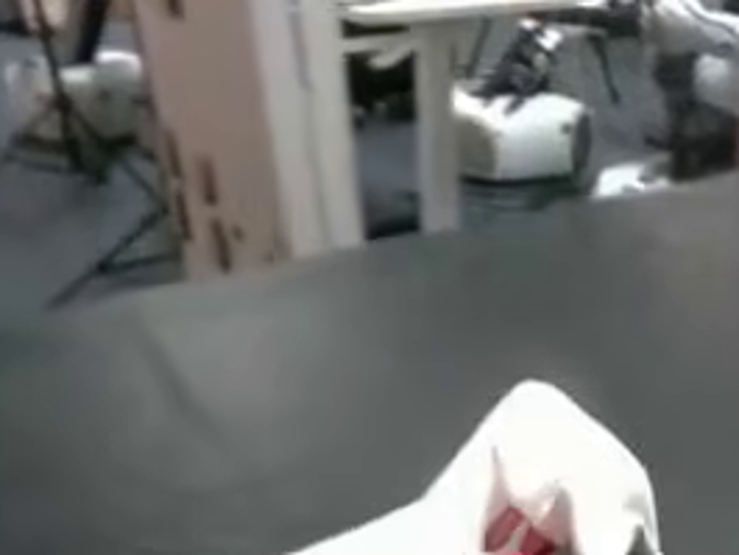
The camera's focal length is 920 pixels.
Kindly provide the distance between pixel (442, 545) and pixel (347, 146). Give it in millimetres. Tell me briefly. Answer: The vector from pixel (442, 545) to pixel (347, 146) has a length of 1053 millimetres.
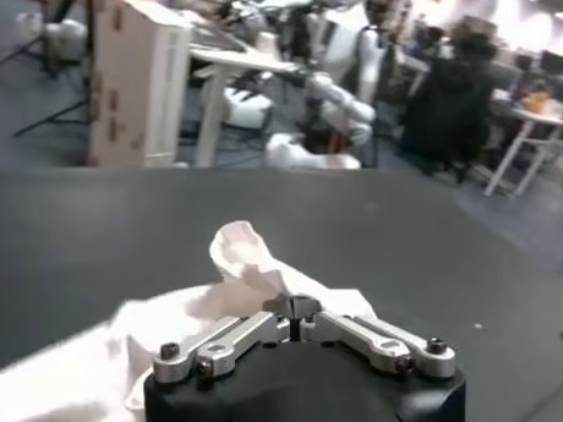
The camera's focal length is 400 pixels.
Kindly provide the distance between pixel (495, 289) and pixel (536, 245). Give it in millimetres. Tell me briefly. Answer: The vector from pixel (495, 289) to pixel (536, 245) has a length of 2741 millimetres.
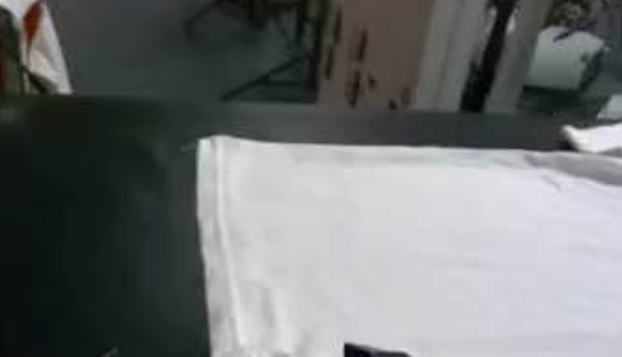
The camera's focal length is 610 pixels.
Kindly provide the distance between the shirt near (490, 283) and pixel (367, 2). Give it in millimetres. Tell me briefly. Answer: The vector from the shirt near (490, 283) to pixel (367, 2) has a length of 1366 millimetres.
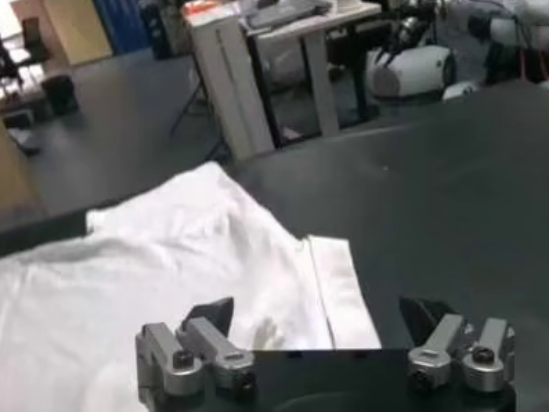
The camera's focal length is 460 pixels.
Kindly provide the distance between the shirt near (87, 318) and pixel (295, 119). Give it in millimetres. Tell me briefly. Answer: The vector from the shirt near (87, 318) to pixel (295, 119) has a length of 2619 millimetres.
